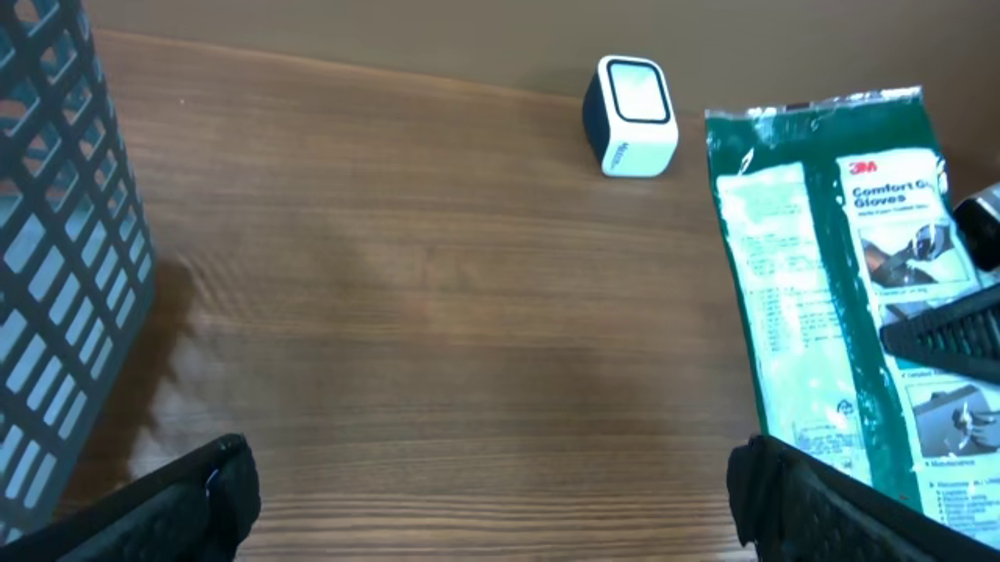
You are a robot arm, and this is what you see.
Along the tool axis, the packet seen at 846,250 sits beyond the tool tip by 20.1 centimeters.
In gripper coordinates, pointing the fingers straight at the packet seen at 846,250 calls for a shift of 20.1 centimeters to the right and 4.0 centimeters down.
